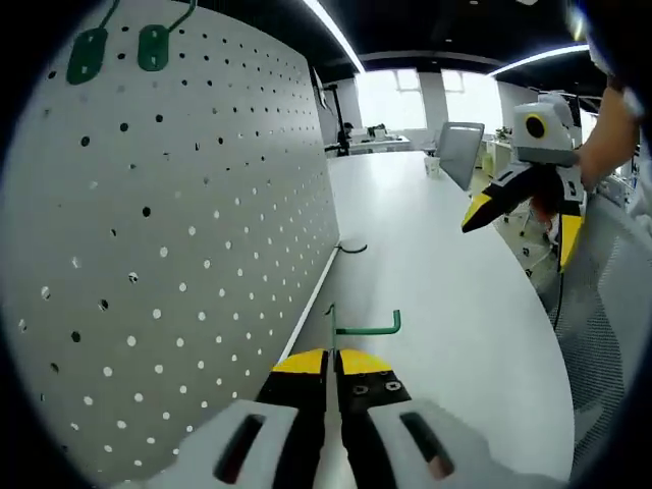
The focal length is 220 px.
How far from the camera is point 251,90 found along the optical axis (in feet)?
0.514

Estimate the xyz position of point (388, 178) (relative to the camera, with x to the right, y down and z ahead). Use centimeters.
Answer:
(25.6, -29.7, 86.1)

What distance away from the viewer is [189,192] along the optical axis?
0.379ft

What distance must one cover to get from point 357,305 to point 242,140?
9.56 inches

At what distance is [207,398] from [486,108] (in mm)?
6548

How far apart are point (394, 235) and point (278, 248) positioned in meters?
0.285

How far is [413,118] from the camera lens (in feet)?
14.407

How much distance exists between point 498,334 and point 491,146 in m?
4.594

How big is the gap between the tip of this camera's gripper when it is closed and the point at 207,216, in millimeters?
110

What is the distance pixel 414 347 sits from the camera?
0.210 meters

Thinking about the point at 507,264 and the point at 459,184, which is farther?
the point at 459,184

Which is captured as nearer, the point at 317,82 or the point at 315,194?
the point at 315,194

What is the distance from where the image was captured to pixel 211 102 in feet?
0.385

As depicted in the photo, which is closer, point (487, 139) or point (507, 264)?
point (507, 264)

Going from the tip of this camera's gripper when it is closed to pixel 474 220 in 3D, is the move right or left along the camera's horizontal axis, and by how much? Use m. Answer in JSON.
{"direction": "right", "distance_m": 0.142}

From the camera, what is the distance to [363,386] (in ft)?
0.219

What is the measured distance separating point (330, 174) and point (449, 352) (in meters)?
1.058

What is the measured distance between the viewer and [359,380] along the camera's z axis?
7.1 cm

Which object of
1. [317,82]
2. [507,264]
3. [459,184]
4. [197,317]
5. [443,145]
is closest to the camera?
[197,317]

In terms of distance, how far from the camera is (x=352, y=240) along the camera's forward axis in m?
0.445

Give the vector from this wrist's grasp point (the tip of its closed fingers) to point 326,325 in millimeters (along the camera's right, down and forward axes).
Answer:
(0, 48, 142)

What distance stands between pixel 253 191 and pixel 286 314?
141mm

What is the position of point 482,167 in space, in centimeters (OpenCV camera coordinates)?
(335.9, -177.0, 358.2)

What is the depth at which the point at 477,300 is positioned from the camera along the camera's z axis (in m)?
0.241

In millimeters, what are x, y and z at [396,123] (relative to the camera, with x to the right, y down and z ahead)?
(1694, -3102, 4524)

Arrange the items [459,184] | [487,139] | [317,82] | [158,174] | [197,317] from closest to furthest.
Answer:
1. [158,174]
2. [197,317]
3. [459,184]
4. [317,82]
5. [487,139]

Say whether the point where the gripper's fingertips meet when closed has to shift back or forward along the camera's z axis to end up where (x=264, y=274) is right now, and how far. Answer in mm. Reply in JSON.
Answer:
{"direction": "forward", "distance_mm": 75}
